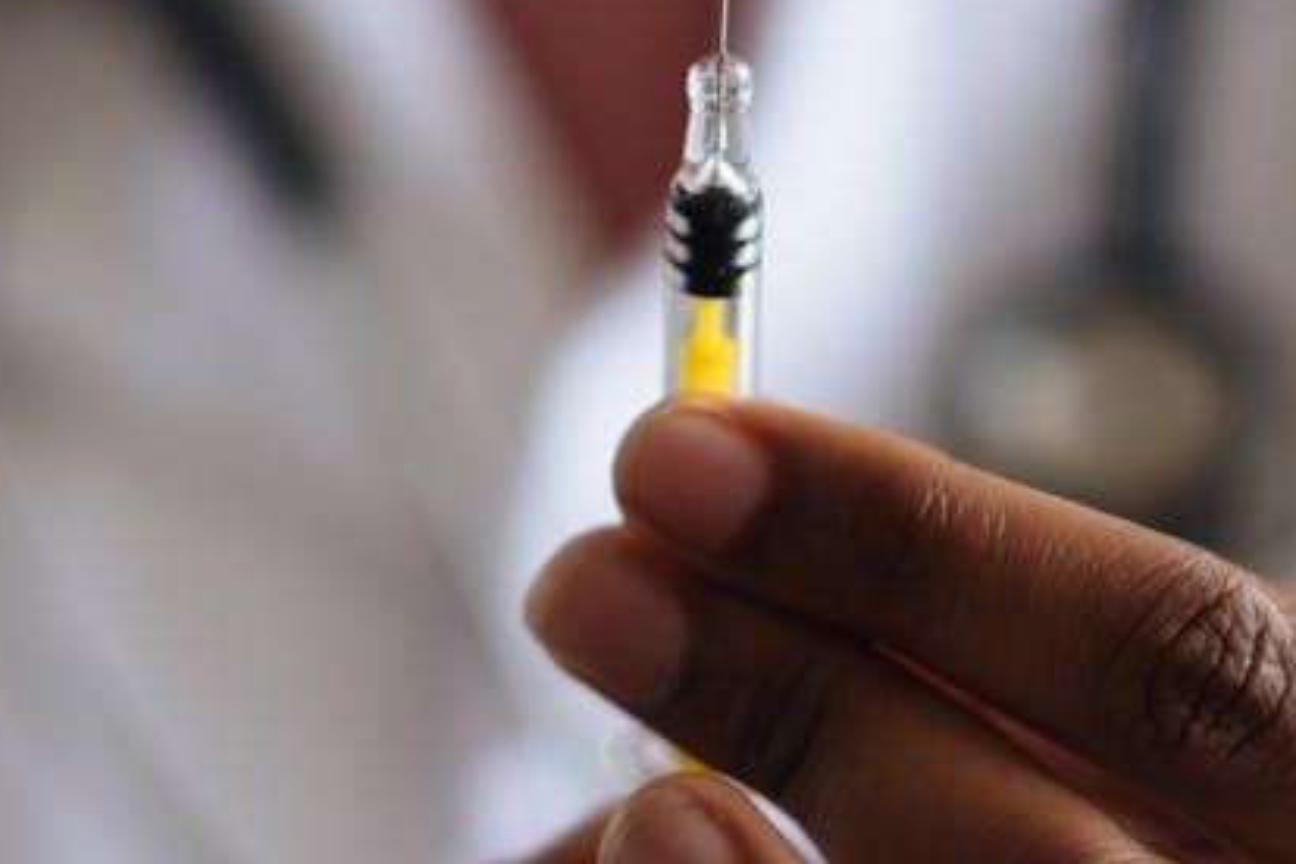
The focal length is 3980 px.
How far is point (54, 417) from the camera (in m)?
0.56
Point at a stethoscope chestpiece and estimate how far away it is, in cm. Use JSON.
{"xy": [1109, 396], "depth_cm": 53.1}
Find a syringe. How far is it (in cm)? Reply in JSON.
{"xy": [715, 220], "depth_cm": 34.4}
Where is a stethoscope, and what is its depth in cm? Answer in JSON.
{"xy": [1009, 367], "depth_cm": 53.7}
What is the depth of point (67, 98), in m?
0.56
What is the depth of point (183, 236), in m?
0.56
